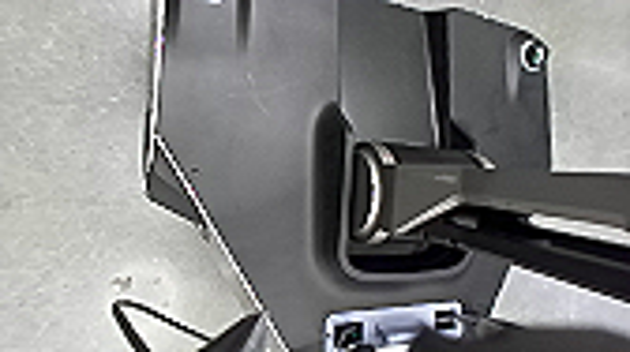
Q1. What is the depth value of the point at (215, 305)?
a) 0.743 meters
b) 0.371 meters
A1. a) 0.743 meters

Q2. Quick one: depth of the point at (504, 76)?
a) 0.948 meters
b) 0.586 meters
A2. b) 0.586 meters

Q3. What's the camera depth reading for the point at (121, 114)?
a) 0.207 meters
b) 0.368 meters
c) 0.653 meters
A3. c) 0.653 meters

